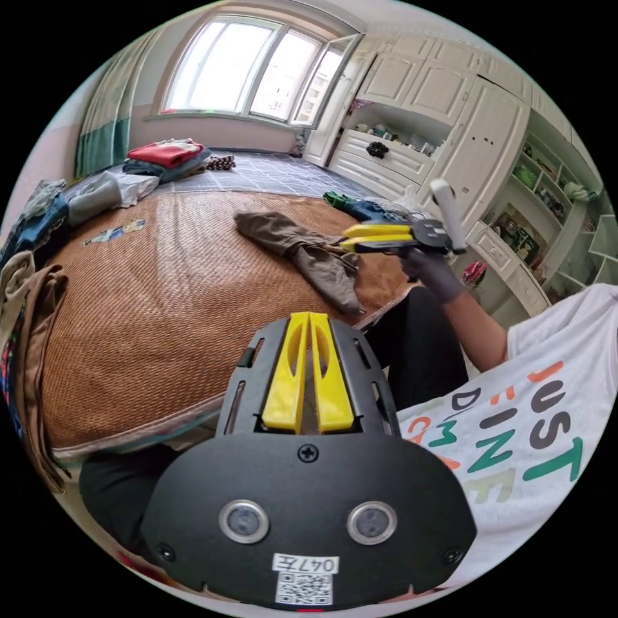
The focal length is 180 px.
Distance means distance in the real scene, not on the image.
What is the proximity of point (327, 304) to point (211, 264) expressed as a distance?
28.3 centimetres

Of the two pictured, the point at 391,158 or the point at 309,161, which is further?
the point at 309,161

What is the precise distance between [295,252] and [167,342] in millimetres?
369

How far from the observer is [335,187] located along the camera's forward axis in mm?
1591

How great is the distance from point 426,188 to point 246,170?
66.87 inches

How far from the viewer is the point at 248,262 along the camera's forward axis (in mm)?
413

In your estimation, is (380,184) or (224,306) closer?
(224,306)

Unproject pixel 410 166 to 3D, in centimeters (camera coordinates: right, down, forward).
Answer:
(104.2, -154.8, 134.6)

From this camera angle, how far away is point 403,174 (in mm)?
1437

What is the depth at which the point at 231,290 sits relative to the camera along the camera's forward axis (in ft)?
1.117

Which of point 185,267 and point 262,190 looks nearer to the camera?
point 185,267

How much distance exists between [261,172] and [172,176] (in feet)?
2.711

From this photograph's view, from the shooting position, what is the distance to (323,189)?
1353mm

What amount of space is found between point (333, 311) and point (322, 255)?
0.177m

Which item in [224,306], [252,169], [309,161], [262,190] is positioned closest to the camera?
[224,306]

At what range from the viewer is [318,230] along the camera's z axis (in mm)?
724

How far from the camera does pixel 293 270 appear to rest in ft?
1.493

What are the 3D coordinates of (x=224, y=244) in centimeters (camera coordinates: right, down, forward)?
(-22.6, -18.3, 42.7)

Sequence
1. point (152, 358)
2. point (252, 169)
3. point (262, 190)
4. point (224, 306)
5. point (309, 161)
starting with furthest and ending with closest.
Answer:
point (309, 161), point (252, 169), point (262, 190), point (224, 306), point (152, 358)

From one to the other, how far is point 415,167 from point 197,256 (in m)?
2.146

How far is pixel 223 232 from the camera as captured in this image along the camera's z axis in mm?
465

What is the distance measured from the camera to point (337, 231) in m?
0.786

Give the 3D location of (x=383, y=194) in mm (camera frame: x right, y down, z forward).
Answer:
(815, -1352, 1686)
